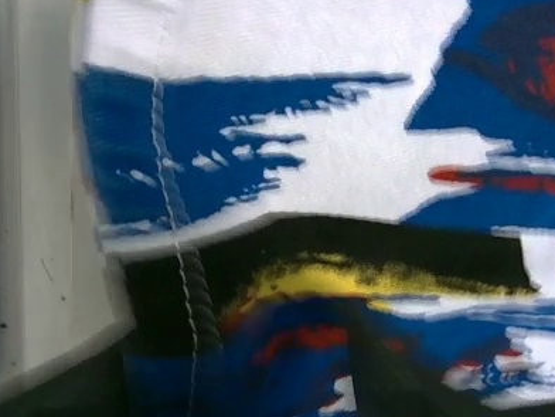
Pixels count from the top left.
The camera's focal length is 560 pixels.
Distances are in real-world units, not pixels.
Determine the distance from pixel (431, 162) to pixel (482, 254).
32 mm
Out of the brown-orange fruit seen at (52, 147) and pixel (475, 199), which is closer in? Not visible? Then just say "n/a".
n/a
At which pixel can you see the hem, and how far away, in millimeters? Not visible? Then just say "n/a".
(200, 389), 124 mm
Tell me how far into the scene pixel (552, 321) sits, measured from the camera.
169 mm
